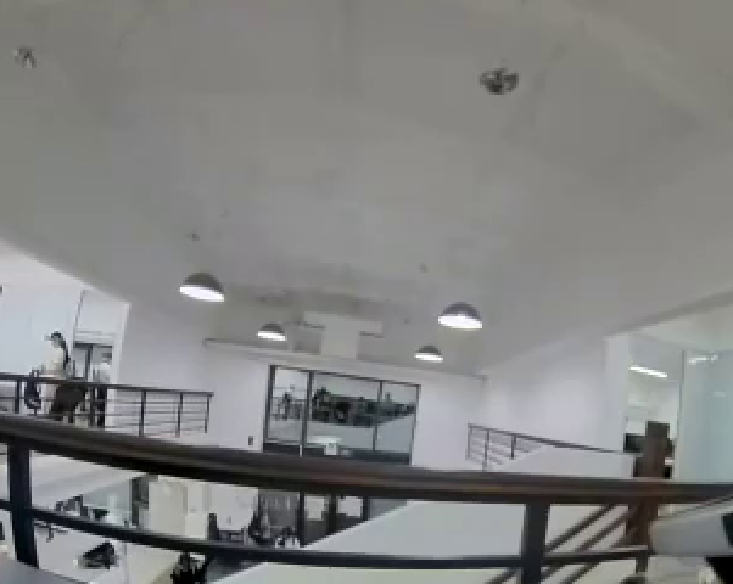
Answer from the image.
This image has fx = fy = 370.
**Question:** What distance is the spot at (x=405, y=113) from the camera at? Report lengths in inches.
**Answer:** 128 in.

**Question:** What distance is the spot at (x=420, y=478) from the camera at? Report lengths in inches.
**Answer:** 29 in.

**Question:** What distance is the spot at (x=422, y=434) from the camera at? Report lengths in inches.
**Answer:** 243 in.

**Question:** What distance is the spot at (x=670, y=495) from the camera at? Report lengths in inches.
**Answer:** 27 in.

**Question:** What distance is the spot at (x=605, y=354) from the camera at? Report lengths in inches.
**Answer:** 127 in.

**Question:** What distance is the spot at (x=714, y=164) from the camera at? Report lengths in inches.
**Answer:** 75 in.

